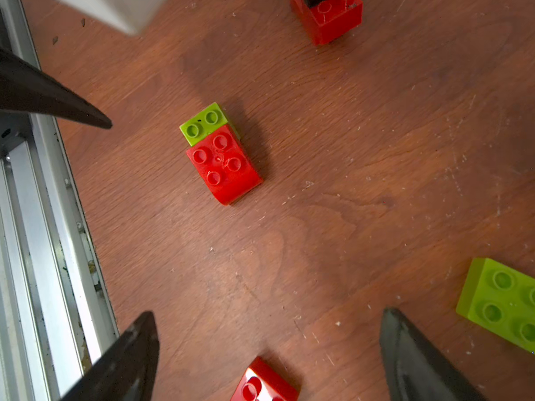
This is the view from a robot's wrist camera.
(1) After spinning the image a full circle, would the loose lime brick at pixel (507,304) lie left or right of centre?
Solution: Right
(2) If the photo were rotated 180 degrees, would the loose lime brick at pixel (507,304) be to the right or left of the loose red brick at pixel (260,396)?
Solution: Left
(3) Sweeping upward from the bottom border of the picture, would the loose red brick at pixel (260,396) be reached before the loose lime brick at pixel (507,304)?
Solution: Yes
